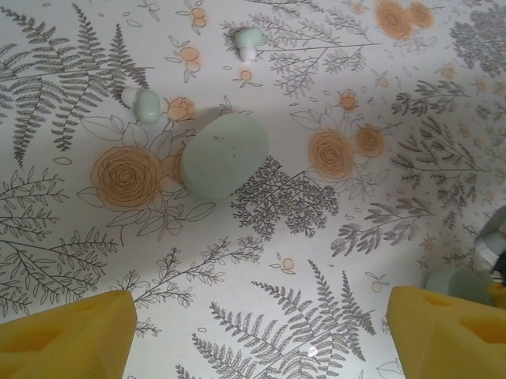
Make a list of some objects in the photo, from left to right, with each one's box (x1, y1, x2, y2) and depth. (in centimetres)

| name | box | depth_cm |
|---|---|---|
| pale green oval object | [134, 90, 160, 124] | 19.2 |
| pale green oval object | [182, 114, 268, 201] | 18.3 |
| pale green oval object | [235, 27, 263, 49] | 22.6 |
| small green mushroom | [235, 27, 263, 62] | 22.6 |

